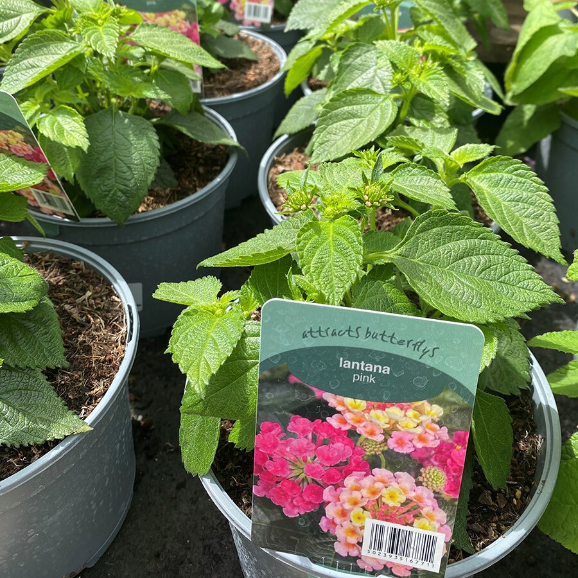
How wide is the green leaf at [467, 269] where the fingers would close on it? Tell me briefly. The green leaf at [467, 269] is roughly 42 mm across.
How wide does the lantana plant at [367, 281] measure? Tell me briefly. Width-wise, the lantana plant at [367, 281] comes in at 184 mm.
Give me the depth of the green leaf at [467, 269]. Tell me briefly. Along the camera's viewing axis, the green leaf at [467, 269] is 474 mm out.
How far off is the lantana plant at [367, 281] from whoever took this picture? Tell me briefly. Measured from the camera, the lantana plant at [367, 281] is 500 mm away.
